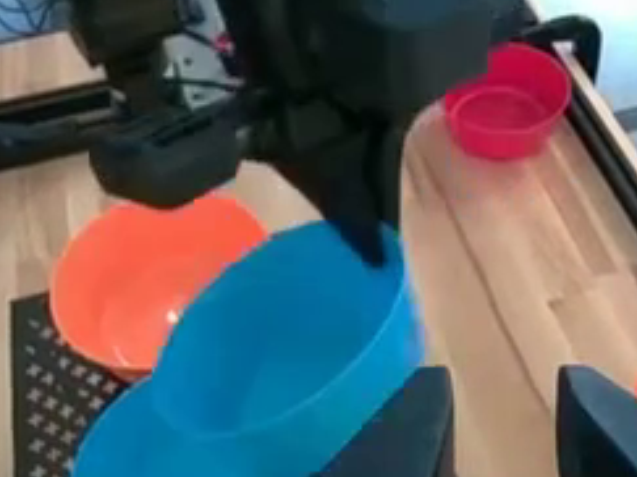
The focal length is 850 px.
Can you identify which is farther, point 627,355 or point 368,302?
point 627,355

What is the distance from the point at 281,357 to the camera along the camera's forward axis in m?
0.404

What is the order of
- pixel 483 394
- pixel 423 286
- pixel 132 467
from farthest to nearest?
pixel 423 286
pixel 483 394
pixel 132 467

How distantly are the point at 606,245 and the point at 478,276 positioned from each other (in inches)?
4.33

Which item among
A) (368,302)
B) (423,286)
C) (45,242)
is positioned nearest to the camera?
(368,302)

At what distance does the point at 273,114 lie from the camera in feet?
1.084

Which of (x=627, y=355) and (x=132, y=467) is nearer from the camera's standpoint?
(x=132, y=467)

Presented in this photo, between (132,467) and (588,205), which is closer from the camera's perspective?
(132,467)

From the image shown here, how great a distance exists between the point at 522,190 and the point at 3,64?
53.8cm

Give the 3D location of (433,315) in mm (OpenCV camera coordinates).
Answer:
(90, 59, 652)

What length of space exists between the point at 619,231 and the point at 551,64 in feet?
0.574

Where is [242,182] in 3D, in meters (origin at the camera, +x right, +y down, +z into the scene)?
(-0.063, -0.049, 0.771)

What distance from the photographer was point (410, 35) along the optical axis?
28.1 cm

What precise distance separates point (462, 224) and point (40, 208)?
36.4 centimetres

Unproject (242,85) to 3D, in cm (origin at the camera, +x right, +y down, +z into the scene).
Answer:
(-2.8, -5.9, 33.9)

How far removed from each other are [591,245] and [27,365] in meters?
0.424

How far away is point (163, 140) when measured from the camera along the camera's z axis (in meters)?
0.305

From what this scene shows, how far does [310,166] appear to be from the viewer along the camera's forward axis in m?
0.347

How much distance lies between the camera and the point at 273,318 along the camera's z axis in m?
0.405

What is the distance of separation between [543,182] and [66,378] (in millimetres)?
424

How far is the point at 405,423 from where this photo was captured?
8.7 centimetres

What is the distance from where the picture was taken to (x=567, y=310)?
25.06 inches

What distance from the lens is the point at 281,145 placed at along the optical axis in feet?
1.083
